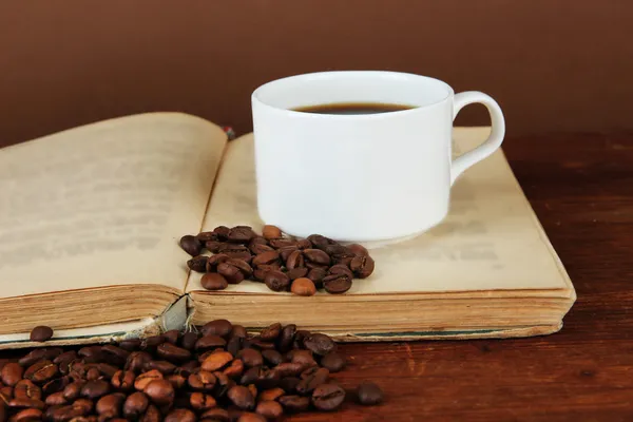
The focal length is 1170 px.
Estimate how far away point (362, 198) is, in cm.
44.2
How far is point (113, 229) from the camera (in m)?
0.46
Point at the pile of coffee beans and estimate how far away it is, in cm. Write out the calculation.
Location: (275, 260)
Edge pixels: (180, 245), (372, 268)
Size in pixels = √((372 - 180)² + (268 - 245)²) = 193 px
Actual size ≈ 7.1 cm
Distance = focal length · actual size / size in pixels = 1170 · 7.1 / 193 = 43.0 cm
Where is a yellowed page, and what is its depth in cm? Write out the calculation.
Location: (435, 254)
Edge pixels: (210, 207), (555, 254)
Size in pixels = √((555 - 210)² + (254 - 207)²) = 348 px
Actual size ≈ 13.4 cm
Distance = focal length · actual size / size in pixels = 1170 · 13.4 / 348 = 45.1 cm
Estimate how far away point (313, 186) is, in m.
0.44
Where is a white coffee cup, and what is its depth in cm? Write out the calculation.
Location: (361, 153)
Edge pixels: (255, 164), (502, 138)
Size in pixels = √((502 - 255)² + (164 - 138)²) = 248 px
Actual size ≈ 9.4 cm
Distance = focal length · actual size / size in pixels = 1170 · 9.4 / 248 = 44.3 cm
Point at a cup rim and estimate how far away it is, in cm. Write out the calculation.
Location: (348, 116)
Edge pixels: (251, 95), (454, 93)
Size in pixels = √((454 - 251)² + (95 - 93)²) = 203 px
Actual size ≈ 8.0 cm
Distance = focal length · actual size / size in pixels = 1170 · 8.0 / 203 = 46.1 cm
